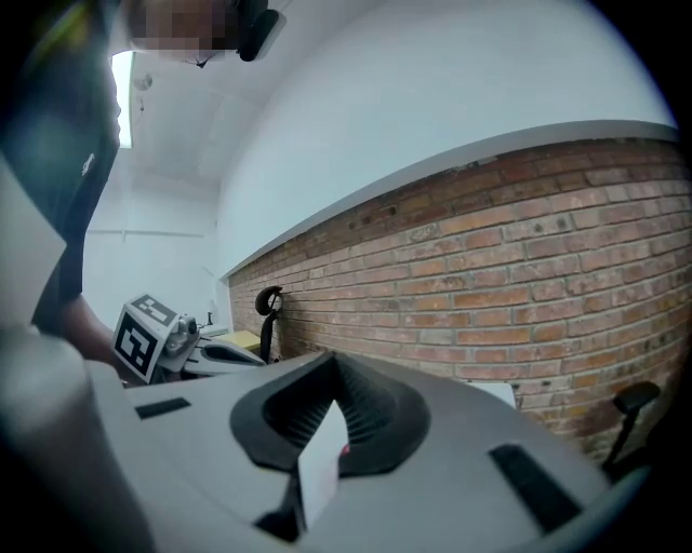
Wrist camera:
distance from the surface at x=264, y=348 to the surface at x=414, y=180? Answer in cm. About 95.3 centimeters
How far is the surface at x=387, y=165 located from the surface at x=444, y=147? Answer in cm. About 16.5 centimeters
is the surface at x=264, y=348 further away than 44 centimeters from cam
Write 1 for yes and 0 for no. 1
Please compare the surface at x=387, y=165 and the surface at x=314, y=310 and say which is nearer to the camera. The surface at x=387, y=165
